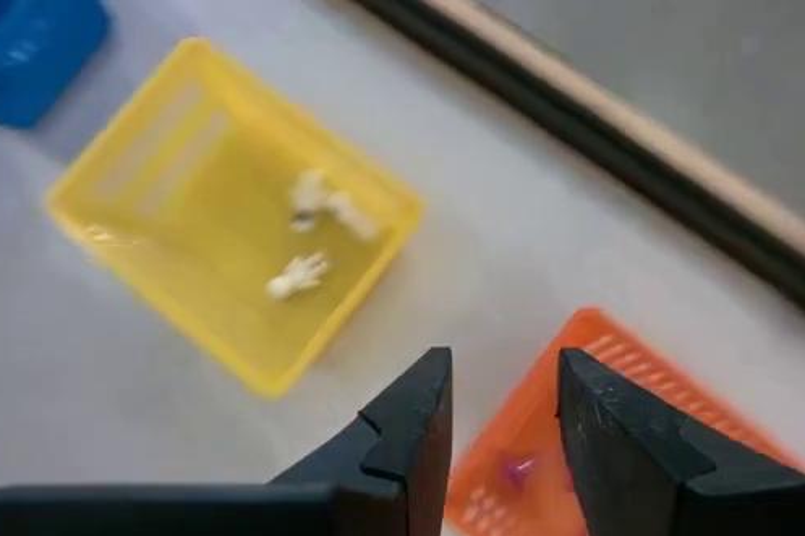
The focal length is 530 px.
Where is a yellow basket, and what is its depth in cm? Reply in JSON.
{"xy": [169, 199], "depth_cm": 29.6}
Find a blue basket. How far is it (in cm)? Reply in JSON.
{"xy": [25, 42], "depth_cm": 28.2}
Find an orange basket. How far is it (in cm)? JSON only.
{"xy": [511, 507], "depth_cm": 26.8}
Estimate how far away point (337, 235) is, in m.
0.294
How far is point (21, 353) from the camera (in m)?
0.294
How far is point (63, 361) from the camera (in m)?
0.292
